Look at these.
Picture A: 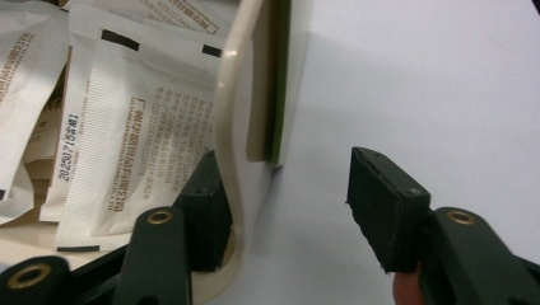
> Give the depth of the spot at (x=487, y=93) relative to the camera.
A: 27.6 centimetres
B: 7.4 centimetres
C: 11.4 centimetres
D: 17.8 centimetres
D
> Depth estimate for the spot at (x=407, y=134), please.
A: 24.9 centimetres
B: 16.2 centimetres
B
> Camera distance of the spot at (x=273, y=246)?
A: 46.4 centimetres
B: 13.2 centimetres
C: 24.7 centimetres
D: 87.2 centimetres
B
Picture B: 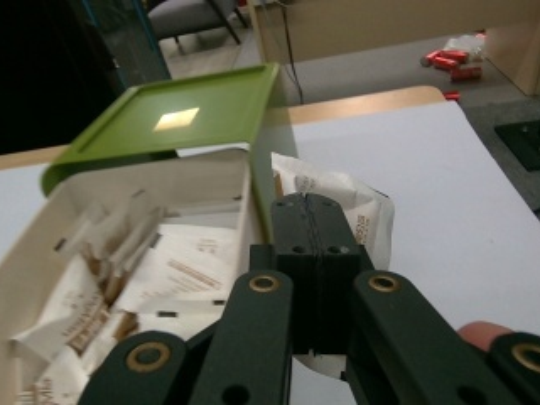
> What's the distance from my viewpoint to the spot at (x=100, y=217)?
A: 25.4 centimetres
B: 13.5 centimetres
A
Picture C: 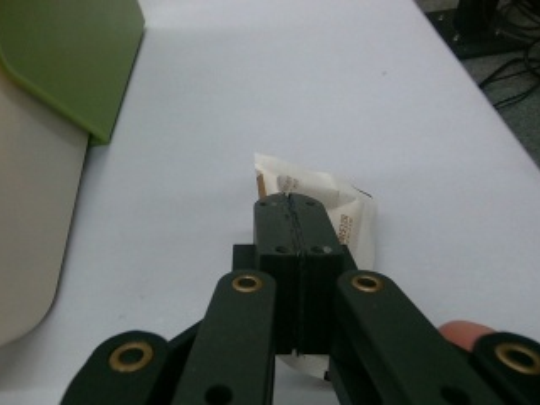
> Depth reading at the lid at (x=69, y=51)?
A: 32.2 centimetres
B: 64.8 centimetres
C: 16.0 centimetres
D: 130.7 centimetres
C
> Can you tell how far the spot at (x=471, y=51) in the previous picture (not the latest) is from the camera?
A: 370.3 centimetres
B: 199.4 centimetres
B
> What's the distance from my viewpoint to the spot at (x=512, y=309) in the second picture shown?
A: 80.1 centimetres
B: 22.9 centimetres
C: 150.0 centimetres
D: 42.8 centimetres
B
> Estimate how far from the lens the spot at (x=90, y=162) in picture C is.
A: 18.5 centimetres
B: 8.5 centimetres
A
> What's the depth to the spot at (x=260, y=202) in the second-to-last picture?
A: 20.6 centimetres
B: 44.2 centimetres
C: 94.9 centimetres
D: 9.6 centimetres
A
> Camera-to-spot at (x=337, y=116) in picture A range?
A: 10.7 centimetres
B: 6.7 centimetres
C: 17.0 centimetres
C
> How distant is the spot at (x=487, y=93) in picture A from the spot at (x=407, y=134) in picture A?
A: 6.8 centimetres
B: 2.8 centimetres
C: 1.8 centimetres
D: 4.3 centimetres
A
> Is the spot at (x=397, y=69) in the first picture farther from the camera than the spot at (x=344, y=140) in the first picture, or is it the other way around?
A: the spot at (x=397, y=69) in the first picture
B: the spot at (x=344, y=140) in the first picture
A
